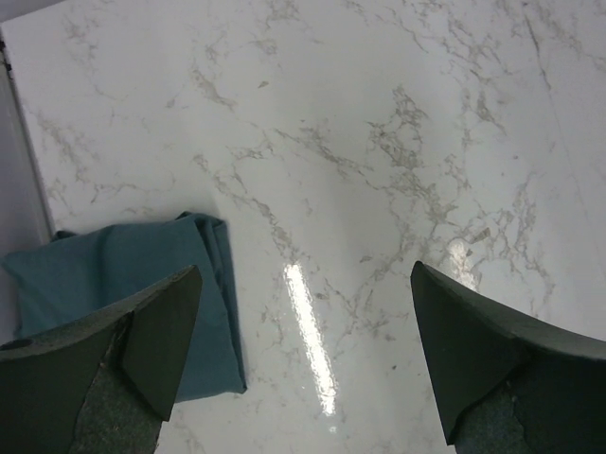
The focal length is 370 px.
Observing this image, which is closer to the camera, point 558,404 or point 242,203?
point 558,404

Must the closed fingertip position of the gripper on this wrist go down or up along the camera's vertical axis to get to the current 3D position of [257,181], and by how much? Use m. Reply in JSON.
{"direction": "up", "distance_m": 0.072}

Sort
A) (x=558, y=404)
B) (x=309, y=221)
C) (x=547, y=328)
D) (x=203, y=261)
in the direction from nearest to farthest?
1. (x=558, y=404)
2. (x=547, y=328)
3. (x=203, y=261)
4. (x=309, y=221)

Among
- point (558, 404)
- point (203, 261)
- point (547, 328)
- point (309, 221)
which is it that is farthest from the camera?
point (309, 221)

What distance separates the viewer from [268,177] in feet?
1.380

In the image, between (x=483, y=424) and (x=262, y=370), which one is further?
(x=262, y=370)

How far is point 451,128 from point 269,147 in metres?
0.202

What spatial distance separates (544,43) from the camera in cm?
39.5

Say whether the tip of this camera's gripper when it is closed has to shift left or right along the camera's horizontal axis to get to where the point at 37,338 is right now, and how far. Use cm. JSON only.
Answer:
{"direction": "left", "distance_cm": 5.7}

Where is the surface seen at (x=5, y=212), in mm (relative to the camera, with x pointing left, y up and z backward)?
(366, 19, -443)

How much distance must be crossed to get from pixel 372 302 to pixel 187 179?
25.3cm

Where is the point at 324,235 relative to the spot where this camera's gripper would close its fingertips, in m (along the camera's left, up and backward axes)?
(-0.019, 0.010, -0.266)

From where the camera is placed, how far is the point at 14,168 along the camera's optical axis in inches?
17.93

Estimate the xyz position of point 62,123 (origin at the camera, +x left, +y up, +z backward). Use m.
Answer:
(0.296, 0.126, -0.441)

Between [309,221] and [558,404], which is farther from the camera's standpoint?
[309,221]

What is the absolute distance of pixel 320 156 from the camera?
1.364 feet

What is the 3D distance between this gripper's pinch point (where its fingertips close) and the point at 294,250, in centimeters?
27.0

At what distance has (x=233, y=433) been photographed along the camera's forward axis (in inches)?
16.76

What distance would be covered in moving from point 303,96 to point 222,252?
19.7 centimetres

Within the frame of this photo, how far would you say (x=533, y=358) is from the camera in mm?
69

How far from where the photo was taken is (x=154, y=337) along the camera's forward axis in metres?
0.104

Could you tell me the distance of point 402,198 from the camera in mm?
408

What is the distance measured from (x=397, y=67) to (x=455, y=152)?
0.114 metres

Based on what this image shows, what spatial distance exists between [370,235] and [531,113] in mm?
217

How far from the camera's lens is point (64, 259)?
0.400m

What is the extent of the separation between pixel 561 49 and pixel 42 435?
0.512 meters

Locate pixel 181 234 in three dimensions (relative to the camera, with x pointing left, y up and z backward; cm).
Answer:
(12.9, -0.6, -37.7)
